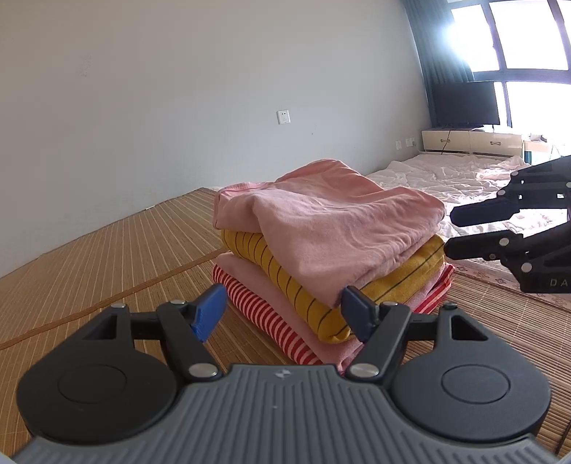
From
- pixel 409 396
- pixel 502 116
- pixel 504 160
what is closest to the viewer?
pixel 409 396

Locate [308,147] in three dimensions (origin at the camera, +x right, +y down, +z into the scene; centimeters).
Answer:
(15.6, -58.1, 181.5)

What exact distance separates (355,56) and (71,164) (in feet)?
7.27

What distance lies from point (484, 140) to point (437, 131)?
560 millimetres

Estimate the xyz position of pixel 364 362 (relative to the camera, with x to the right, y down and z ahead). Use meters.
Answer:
(0.020, 0.033, 0.061)

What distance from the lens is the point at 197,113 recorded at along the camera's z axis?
1.35 meters

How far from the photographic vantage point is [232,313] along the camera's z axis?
383 millimetres

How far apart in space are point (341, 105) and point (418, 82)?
1396 millimetres

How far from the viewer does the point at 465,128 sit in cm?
231.6

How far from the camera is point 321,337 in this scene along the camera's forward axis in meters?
0.20

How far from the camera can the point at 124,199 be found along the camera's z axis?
1.21m

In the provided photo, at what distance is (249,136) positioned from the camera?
155.6 centimetres

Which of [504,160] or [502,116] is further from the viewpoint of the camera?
[502,116]

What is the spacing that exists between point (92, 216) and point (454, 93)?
11.197 ft

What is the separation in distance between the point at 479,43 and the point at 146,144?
3438 millimetres

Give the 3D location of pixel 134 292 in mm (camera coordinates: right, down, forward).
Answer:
(-306, 124, 482)

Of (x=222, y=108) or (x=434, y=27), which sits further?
(x=434, y=27)

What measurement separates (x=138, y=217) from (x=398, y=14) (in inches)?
130.03

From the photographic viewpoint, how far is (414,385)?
0.05 m

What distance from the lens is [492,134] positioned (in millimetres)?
1915

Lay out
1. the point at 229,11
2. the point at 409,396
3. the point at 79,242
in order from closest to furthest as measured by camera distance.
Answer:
1. the point at 409,396
2. the point at 79,242
3. the point at 229,11

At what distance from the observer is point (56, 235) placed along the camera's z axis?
1021mm

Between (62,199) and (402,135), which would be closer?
(62,199)
